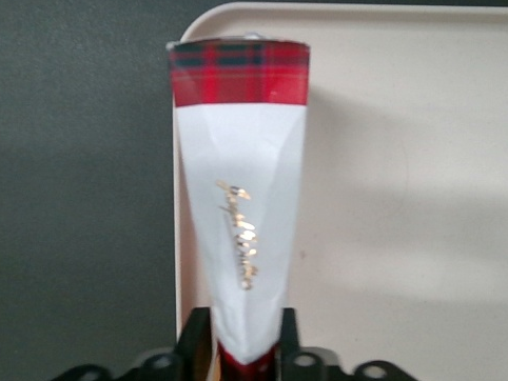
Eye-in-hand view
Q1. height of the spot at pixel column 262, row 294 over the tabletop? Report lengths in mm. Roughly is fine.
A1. Its height is 106 mm.

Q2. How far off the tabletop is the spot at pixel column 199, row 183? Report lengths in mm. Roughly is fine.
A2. Its height is 105 mm.

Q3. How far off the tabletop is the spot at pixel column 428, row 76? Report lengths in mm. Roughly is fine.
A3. Its height is 0 mm.

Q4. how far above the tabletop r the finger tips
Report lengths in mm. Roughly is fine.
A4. I'd estimate 66 mm.

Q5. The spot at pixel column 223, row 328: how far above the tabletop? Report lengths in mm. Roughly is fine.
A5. It's 106 mm up.

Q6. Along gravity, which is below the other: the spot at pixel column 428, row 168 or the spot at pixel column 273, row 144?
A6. The spot at pixel column 428, row 168 is lower.

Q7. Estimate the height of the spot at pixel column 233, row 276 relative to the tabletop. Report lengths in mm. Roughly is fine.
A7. It's 108 mm up.

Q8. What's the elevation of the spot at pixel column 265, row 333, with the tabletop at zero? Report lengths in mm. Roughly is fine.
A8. It's 106 mm up.

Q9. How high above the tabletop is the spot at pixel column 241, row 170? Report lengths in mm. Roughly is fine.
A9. It's 106 mm up.

